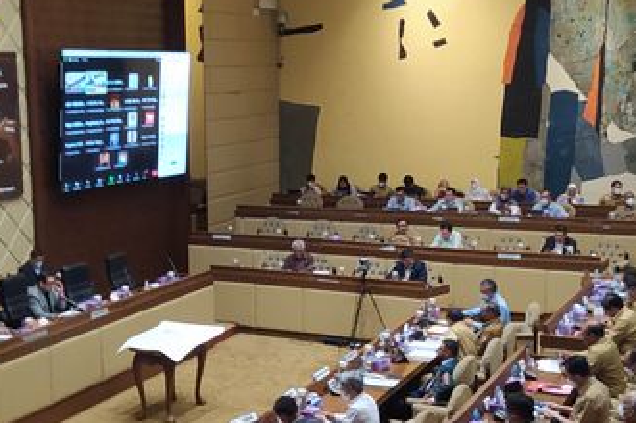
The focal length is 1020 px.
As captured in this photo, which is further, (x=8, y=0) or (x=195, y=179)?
(x=195, y=179)

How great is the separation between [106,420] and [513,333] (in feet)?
11.8

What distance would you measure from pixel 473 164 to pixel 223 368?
23.0 ft

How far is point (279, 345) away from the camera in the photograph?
36.4ft

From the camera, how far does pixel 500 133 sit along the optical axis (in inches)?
620

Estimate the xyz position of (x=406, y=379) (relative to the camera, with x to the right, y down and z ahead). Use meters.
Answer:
(0.70, 1.33, 8.03)

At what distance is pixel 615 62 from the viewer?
1490cm

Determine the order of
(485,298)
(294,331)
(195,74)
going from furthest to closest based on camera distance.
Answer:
(195,74) > (294,331) > (485,298)

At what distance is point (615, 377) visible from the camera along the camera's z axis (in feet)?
25.2

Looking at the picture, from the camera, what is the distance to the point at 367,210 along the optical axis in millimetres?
14725

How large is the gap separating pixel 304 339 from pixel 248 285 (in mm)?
881

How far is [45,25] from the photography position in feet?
37.2

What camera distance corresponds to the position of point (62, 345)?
343 inches

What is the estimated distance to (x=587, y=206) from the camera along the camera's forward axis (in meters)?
14.2

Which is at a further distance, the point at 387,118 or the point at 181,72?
the point at 387,118

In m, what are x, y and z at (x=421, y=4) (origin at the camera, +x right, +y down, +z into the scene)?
(1.58, -3.14, 16.11)

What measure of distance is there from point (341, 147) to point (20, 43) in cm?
693

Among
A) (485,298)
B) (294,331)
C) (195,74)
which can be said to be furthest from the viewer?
(195,74)

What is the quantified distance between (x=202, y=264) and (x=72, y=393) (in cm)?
451

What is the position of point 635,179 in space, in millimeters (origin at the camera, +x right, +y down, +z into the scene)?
(4529, -433, 14992)

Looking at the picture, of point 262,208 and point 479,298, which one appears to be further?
point 262,208

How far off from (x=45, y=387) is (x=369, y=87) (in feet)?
30.6

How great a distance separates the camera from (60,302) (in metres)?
9.85
